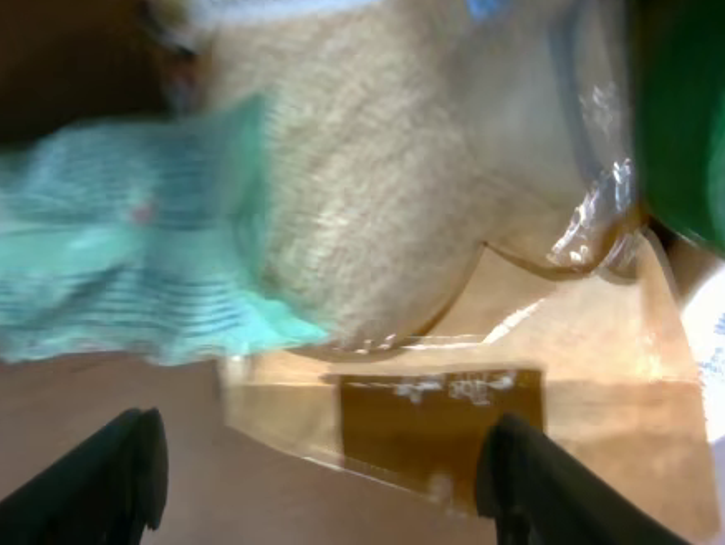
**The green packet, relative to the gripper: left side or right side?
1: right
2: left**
2: left

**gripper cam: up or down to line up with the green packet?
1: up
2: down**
1: up

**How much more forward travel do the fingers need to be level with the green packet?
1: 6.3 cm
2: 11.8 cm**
1: 6.3 cm

